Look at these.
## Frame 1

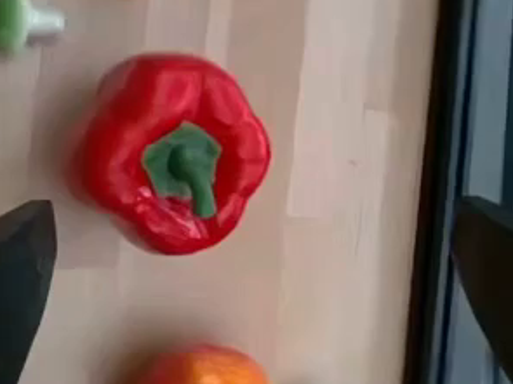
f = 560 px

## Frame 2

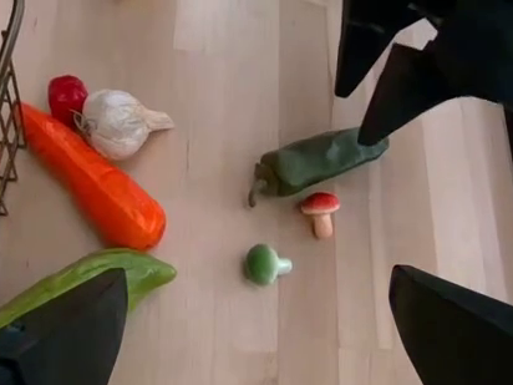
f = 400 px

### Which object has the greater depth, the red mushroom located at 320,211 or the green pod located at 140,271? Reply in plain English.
The red mushroom is further away.

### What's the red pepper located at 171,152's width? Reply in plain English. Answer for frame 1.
72 mm, roughly.

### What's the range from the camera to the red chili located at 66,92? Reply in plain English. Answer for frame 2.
Somewhere near 280 mm.

